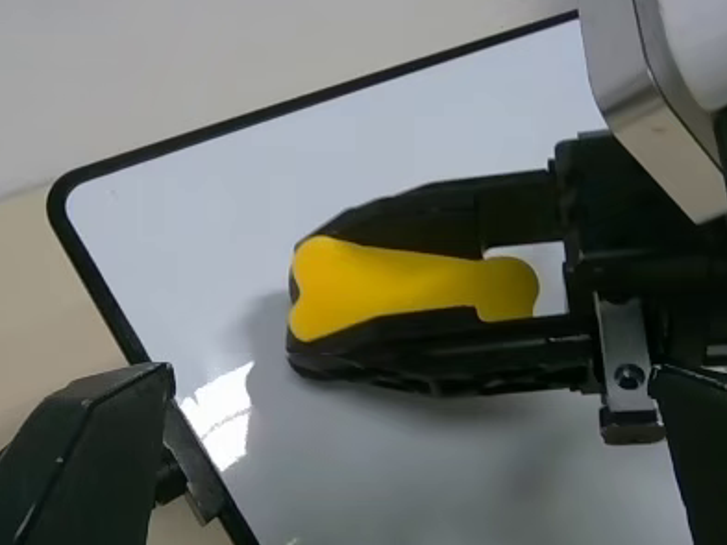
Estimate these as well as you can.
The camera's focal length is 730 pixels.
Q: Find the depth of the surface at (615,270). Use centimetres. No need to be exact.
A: ~15 centimetres
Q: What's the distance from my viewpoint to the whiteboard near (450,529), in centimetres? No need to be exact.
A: ~19 centimetres
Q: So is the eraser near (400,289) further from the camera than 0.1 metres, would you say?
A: Yes
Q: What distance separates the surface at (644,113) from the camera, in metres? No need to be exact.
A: ~0.11 metres
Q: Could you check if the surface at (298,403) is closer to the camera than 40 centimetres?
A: Yes
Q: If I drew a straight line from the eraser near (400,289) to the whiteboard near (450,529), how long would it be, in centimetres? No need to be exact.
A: ~7 centimetres
